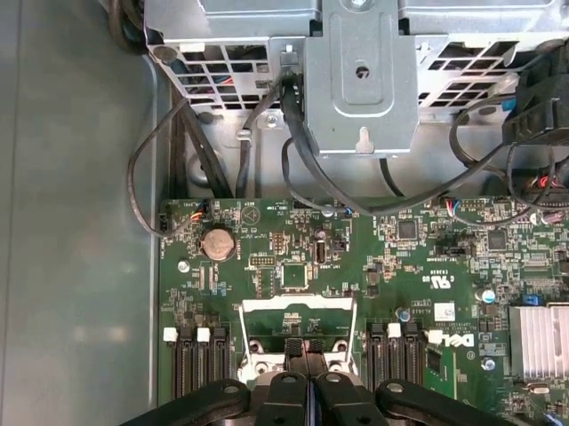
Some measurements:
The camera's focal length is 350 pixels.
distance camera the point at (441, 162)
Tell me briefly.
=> About 0.246 metres from the camera.
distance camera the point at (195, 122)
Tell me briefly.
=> About 0.241 metres from the camera.
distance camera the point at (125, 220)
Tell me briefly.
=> About 0.193 metres from the camera.
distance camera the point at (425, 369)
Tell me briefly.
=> About 0.214 metres from the camera.
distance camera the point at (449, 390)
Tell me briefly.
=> About 0.192 metres from the camera.
